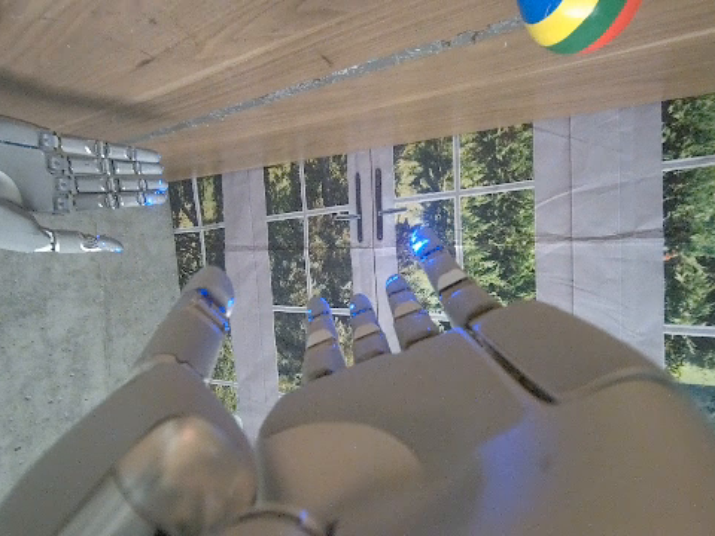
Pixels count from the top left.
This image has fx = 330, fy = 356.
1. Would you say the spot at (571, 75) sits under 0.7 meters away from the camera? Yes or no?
yes
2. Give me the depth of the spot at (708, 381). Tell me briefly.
0.411 meters.
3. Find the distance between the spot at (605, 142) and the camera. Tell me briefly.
Looks like 0.459 meters.
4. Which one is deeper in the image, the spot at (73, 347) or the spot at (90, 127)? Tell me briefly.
The spot at (73, 347) sits farther back.
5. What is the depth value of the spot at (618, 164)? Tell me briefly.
Around 0.452 meters.
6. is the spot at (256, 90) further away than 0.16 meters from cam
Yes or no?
yes
